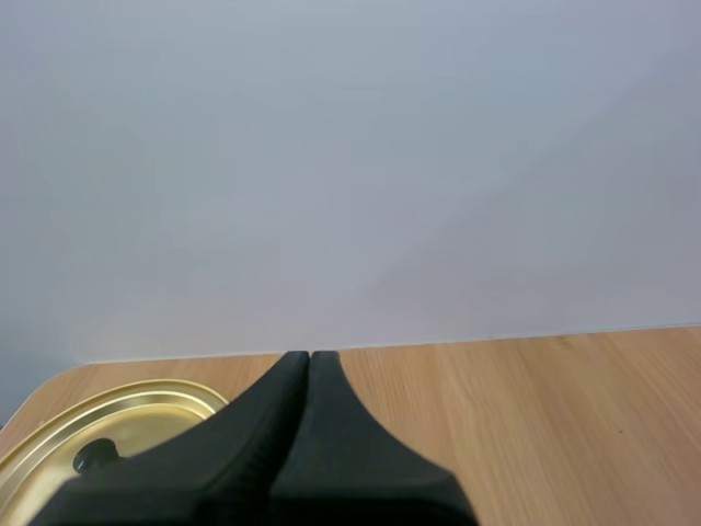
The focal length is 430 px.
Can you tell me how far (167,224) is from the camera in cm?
37.9

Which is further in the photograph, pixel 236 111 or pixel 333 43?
pixel 236 111

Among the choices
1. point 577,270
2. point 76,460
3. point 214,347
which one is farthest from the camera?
point 214,347

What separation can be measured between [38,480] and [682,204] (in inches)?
21.06

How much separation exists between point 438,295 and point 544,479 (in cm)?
17.9

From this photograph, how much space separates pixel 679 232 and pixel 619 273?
0.061m

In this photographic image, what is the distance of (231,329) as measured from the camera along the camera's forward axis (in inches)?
17.60

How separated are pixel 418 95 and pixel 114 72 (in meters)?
0.226

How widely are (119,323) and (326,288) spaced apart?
8.79 inches

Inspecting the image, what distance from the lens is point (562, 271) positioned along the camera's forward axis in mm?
409

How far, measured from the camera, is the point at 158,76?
12.30 inches

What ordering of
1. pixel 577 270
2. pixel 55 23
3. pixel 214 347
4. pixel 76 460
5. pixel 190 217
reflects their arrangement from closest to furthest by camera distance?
pixel 76 460 → pixel 55 23 → pixel 190 217 → pixel 577 270 → pixel 214 347

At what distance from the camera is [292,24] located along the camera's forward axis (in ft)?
0.973

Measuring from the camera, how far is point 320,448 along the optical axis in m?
0.065

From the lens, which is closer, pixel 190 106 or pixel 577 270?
pixel 190 106

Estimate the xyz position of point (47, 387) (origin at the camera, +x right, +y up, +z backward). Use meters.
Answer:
(-0.318, -0.129, -0.432)

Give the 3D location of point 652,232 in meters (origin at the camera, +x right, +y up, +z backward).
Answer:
(0.269, 0.027, -0.386)

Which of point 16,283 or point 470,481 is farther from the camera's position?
point 16,283

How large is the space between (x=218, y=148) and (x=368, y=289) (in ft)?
0.615

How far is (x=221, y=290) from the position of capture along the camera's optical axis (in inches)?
16.53

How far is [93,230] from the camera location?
1.252 ft

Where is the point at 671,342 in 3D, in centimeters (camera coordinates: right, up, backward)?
(31.5, -8.1, -42.4)

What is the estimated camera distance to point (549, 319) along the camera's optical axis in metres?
0.442
